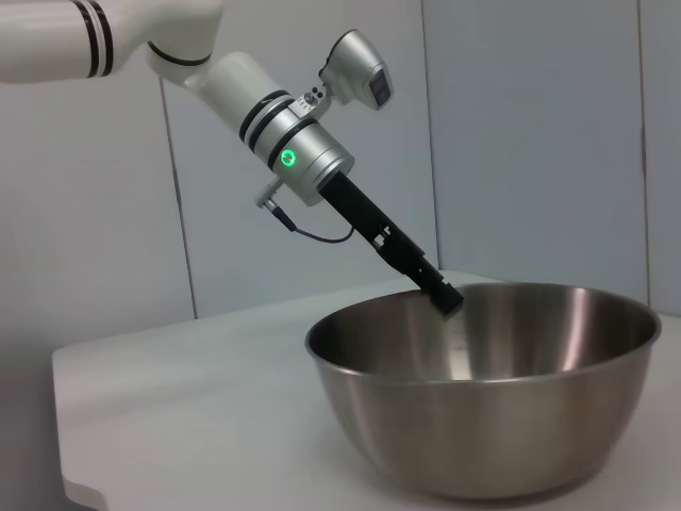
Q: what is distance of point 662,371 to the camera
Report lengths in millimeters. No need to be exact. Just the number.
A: 555
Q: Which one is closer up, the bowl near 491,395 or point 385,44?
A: bowl near 491,395
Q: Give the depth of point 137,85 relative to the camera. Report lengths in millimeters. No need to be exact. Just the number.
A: 830
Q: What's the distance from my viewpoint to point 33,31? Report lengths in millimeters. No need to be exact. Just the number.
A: 433
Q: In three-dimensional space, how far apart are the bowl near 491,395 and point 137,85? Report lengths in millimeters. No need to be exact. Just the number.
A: 670
